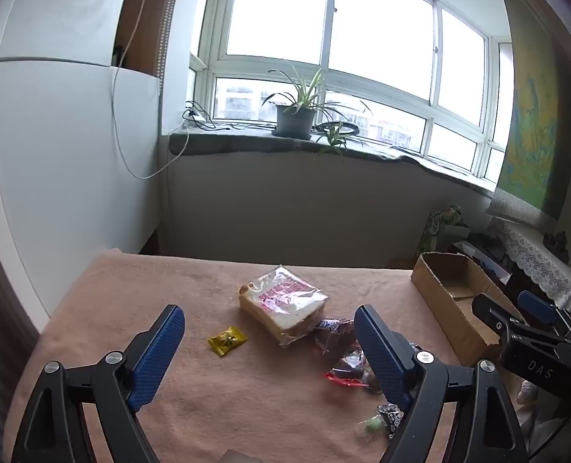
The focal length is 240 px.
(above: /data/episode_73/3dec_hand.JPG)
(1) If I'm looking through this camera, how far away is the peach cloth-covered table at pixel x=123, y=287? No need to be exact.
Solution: 337 millimeters
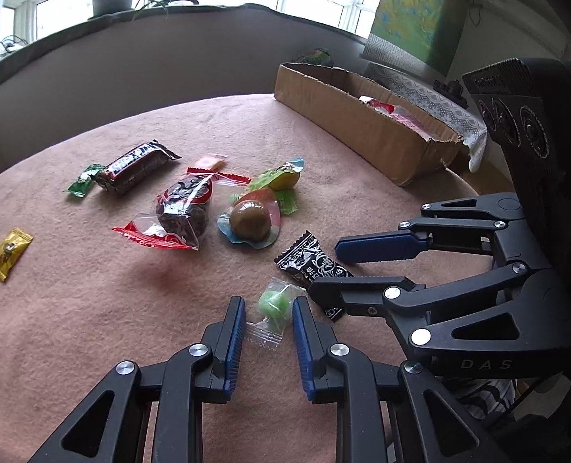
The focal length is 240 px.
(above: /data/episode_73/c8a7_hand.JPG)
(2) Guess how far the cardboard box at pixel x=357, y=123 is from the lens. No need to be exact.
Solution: 246 millimeters
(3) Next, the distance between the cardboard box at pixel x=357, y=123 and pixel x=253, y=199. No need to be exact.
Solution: 163 millimeters
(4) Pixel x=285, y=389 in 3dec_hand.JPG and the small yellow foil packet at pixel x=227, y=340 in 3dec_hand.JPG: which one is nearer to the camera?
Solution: pixel x=285, y=389 in 3dec_hand.JPG
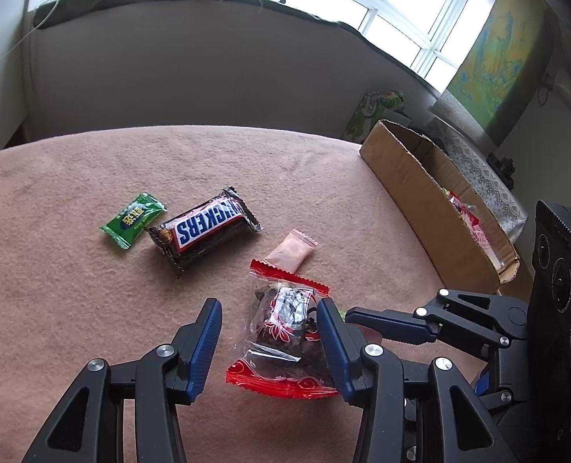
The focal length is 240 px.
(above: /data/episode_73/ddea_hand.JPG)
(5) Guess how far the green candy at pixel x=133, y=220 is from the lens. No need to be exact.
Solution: 138 millimeters
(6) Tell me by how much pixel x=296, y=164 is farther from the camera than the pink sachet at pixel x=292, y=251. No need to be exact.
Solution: 81 millimeters
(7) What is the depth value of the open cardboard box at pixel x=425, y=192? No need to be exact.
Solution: 236 millimeters
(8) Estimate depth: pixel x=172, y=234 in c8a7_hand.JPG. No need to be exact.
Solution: 121 millimeters
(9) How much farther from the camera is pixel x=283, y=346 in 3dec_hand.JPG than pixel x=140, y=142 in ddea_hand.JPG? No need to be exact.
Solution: 106 millimeters
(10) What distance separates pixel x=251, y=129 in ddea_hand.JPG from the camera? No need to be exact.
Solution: 269 millimeters
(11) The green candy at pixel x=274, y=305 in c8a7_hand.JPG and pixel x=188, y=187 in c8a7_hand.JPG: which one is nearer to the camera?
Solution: the green candy at pixel x=274, y=305 in c8a7_hand.JPG
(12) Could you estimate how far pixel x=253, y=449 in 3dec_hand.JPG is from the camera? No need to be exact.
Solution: 165 millimeters
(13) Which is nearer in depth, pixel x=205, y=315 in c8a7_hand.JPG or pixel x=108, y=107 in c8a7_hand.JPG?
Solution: pixel x=205, y=315 in c8a7_hand.JPG
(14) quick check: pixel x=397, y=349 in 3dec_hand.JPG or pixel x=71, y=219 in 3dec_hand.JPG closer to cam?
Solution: pixel x=397, y=349 in 3dec_hand.JPG
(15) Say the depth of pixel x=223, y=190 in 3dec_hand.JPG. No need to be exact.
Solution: 808 millimeters
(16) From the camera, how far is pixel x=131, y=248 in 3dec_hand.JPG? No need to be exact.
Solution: 581 millimeters
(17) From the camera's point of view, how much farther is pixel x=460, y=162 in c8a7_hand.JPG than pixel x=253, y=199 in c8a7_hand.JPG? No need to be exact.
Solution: 936 millimeters
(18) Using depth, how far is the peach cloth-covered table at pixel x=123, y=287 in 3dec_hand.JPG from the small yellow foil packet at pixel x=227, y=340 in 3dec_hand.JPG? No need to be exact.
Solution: 211 millimeters
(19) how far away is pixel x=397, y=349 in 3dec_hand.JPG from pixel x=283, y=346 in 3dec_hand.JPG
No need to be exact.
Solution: 253 millimeters
